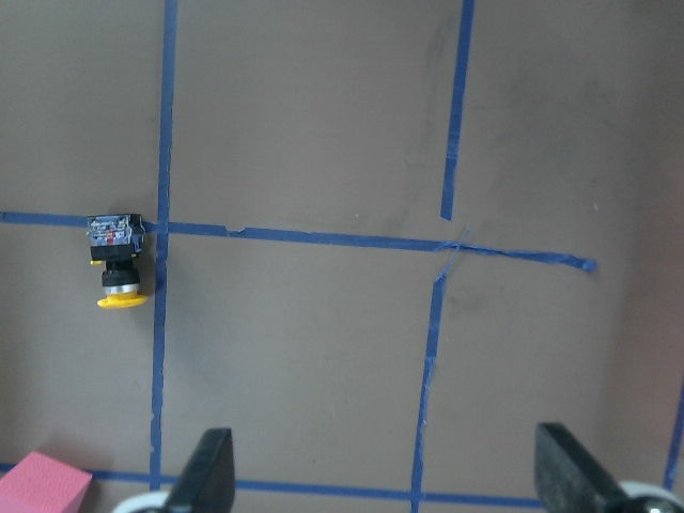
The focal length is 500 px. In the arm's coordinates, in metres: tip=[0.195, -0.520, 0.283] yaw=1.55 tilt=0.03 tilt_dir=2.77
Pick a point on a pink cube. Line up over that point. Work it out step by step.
Pink cube: pixel (41, 485)
Where the gripper would land: (357, 300)
Gap right in the image ≈ -0.275 m
Gap up in the image ≈ -0.151 m
Image right, in the arm's axes = (cos(yaw), sin(yaw)) = (cos(1.55), sin(1.55)) = (0.021, 1.000)
Image up, in the arm's axes = (-sin(yaw), cos(yaw)) = (-1.000, 0.021)
Move = gap right × image right + gap up × image up = -0.275 × (0.021, 1.000) + (-0.151) × (-1.000, 0.021) = (0.145, -0.278) m
Target = tip + move = (0.195, -0.520) + (0.145, -0.278) = (0.340, -0.798) m
Length of the move = √(0.145² + (-0.278)²) = 0.314 m
Lined up before the move (within 0.02 m)? 0.314 ≥ 0.02, so no
